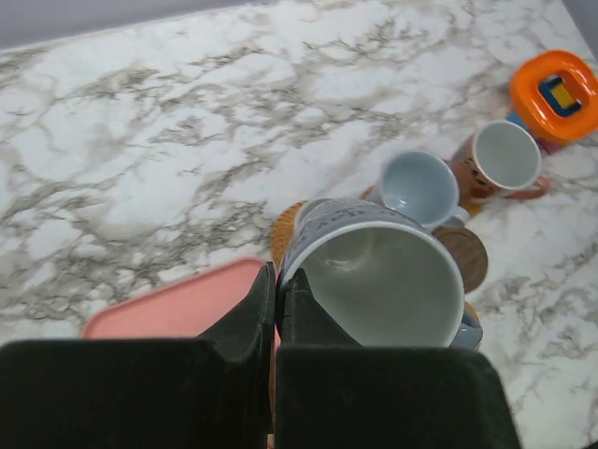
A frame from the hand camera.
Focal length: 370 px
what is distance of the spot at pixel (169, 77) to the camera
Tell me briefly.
The camera is 477 millimetres from the spot at pixel (169, 77).

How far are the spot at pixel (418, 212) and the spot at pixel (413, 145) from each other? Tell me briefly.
About 126 millimetres.

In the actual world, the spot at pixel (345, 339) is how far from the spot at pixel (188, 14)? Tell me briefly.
It's about 559 millimetres.

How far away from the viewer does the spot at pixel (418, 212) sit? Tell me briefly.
The depth is 427 millimetres.

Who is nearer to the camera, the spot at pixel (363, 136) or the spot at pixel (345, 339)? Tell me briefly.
That's the spot at pixel (345, 339).

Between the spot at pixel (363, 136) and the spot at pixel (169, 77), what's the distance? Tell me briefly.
Looks like 268 millimetres.

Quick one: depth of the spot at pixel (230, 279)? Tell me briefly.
It's 425 millimetres away.

